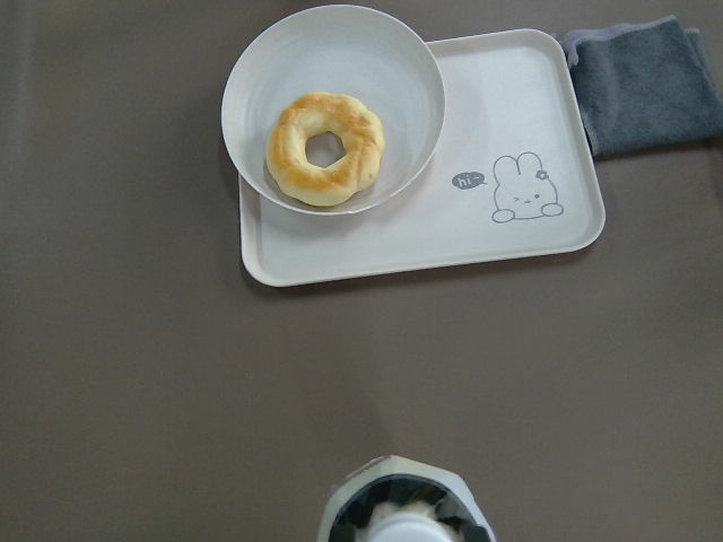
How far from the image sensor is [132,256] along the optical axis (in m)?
0.471

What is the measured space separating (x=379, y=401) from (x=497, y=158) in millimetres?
234

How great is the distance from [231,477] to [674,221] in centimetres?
41.6

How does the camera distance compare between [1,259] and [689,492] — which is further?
[1,259]

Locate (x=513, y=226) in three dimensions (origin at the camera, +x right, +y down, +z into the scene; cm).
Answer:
(12.8, -3.7, 44.4)

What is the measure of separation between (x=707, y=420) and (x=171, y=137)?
1.693 feet

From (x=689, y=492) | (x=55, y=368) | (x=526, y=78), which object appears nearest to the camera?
(x=689, y=492)

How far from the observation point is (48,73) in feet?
1.767

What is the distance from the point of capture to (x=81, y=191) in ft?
1.624

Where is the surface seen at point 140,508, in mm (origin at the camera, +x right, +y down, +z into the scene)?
(-174, 188, 409)

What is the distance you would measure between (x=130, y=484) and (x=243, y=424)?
0.101m

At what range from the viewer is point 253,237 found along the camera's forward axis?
460mm

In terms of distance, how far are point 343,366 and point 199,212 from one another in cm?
19.4

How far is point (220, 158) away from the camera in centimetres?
49.1

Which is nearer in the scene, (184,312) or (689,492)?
(689,492)

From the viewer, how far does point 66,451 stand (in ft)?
1.402

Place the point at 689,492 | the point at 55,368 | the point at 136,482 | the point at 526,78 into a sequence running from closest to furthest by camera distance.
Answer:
1. the point at 689,492
2. the point at 136,482
3. the point at 55,368
4. the point at 526,78

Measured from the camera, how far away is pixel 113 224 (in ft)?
1.581

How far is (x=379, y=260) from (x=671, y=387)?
0.812ft

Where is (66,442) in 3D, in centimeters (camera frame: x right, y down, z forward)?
(-24.5, 14.2, 42.9)

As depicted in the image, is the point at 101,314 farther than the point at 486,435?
Yes

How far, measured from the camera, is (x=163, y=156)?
498mm

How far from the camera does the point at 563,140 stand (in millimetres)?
461
